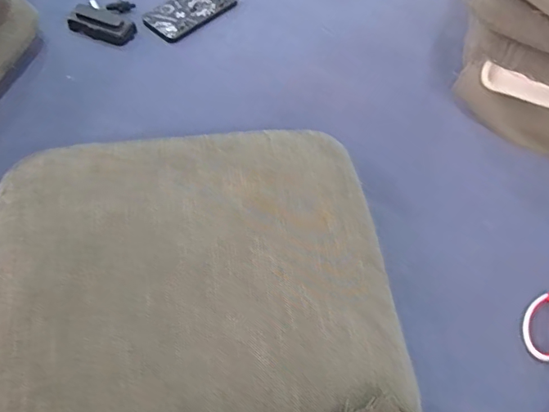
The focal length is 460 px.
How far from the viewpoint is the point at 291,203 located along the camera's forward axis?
0.55 metres

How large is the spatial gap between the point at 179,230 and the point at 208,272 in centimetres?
6.0

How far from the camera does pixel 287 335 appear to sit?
18.38 inches

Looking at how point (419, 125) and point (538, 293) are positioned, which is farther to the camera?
point (419, 125)

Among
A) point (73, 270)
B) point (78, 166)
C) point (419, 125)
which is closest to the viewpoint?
point (73, 270)

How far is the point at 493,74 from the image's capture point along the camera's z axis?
678 millimetres

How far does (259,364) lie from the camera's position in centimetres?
45.3

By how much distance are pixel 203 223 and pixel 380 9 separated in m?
0.57

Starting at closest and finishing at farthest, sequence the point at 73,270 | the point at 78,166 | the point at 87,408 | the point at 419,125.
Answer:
the point at 87,408
the point at 73,270
the point at 78,166
the point at 419,125

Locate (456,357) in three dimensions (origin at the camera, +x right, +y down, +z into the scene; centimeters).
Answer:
(20.8, 17.4, 52.2)

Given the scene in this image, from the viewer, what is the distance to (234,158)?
572mm

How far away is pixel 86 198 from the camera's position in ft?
1.70

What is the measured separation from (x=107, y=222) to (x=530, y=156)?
615mm

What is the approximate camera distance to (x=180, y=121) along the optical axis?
695 mm

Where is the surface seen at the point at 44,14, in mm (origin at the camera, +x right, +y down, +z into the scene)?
(-365, -302, 737)

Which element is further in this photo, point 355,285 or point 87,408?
point 355,285

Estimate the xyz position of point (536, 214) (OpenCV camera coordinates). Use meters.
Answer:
(0.363, 0.013, 0.647)

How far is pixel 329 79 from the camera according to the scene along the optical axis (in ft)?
2.59

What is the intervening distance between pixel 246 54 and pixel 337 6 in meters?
0.20

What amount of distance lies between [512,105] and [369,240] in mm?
345

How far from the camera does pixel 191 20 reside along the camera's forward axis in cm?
77.3

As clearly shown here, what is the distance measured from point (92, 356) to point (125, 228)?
0.464ft
